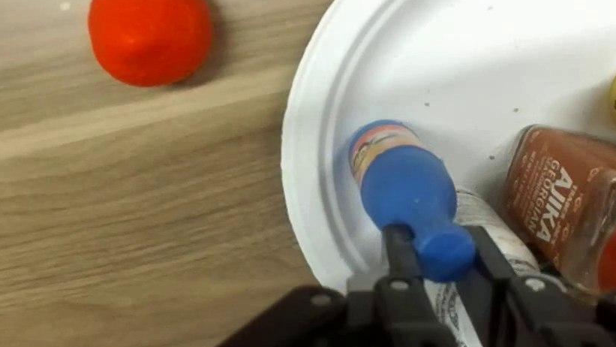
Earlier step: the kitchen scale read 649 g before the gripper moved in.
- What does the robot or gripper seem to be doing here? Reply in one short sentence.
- The gripper seems to be picking up or placing an item among the things on a plate.
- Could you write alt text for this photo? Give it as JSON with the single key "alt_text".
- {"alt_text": "A black gripper at a blue bottle over a white plate holding a spice jar, with a red object on the wooden surface nearby."}
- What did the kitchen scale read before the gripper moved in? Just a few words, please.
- 649 g
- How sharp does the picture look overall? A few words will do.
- Slightly soft, but mostly clear
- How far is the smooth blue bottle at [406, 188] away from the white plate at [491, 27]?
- 0.102 m
